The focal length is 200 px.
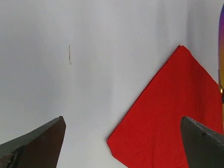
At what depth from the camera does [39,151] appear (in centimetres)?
10.5

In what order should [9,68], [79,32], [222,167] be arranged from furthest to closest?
[79,32]
[9,68]
[222,167]

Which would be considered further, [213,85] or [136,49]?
[213,85]

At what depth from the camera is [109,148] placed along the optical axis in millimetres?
273

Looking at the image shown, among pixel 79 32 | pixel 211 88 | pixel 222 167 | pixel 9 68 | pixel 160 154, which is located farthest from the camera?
pixel 211 88

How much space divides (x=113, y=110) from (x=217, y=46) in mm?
213

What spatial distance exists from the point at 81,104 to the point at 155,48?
137 mm

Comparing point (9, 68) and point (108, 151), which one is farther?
point (108, 151)

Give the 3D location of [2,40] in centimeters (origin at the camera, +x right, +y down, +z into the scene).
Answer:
(-12.5, -4.9, 23.9)

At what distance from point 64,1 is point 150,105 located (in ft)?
0.594

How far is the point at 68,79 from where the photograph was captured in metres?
0.260

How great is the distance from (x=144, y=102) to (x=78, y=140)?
0.106 metres

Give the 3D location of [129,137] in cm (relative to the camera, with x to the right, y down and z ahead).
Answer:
(2.5, 7.6, 28.0)

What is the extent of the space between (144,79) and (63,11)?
0.460 feet

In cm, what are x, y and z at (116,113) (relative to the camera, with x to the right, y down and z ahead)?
(0.6, 4.2, 27.8)

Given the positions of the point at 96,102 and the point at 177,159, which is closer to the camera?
the point at 96,102

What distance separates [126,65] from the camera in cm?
28.4

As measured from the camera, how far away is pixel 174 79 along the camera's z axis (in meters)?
0.305

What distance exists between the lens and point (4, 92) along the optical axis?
0.780 ft

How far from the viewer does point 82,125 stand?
0.863 ft

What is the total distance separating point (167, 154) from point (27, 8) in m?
0.276

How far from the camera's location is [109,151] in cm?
27.3

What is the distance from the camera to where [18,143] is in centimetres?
9.6
